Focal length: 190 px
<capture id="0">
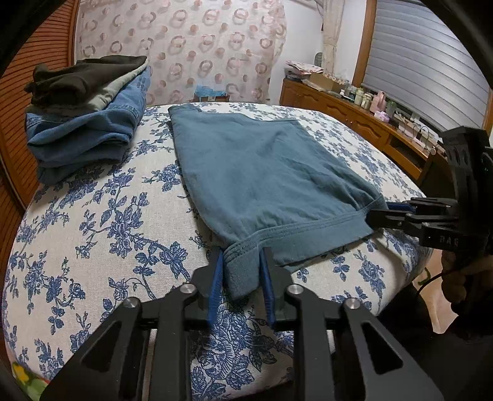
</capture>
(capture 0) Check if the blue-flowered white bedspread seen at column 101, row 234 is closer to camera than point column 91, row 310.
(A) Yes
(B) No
B
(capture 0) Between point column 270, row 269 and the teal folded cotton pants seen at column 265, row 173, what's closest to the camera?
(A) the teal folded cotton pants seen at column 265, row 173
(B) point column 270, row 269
B
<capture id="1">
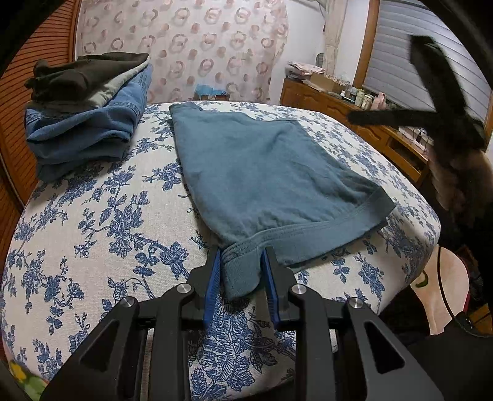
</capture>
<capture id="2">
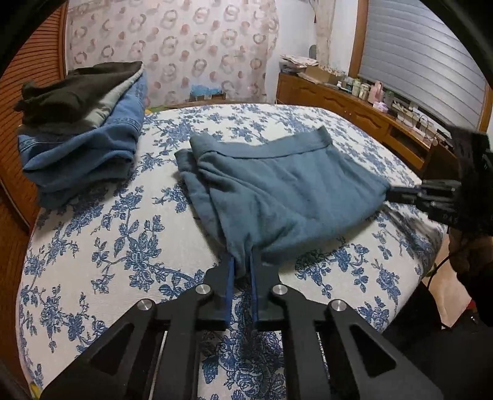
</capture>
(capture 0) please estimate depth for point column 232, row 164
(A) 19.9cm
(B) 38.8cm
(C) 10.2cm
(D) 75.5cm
A
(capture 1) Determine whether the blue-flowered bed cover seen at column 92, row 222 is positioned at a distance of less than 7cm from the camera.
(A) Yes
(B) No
B
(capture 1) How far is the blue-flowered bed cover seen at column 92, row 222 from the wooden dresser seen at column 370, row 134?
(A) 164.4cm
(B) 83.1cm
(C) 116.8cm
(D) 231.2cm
A
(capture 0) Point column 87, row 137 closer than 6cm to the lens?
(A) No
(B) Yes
A
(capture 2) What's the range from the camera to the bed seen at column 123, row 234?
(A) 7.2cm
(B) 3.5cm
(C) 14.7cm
C
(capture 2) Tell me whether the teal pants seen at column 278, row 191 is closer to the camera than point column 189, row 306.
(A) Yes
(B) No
B
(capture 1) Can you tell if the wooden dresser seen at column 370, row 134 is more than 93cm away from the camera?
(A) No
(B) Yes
B
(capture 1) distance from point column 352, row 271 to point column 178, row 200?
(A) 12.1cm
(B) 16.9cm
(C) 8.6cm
B
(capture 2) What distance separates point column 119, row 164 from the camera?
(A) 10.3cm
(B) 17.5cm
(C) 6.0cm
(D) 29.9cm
B
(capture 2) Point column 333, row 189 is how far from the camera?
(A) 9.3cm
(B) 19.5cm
B
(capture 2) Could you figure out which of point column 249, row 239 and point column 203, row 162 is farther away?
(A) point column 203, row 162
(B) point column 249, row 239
A
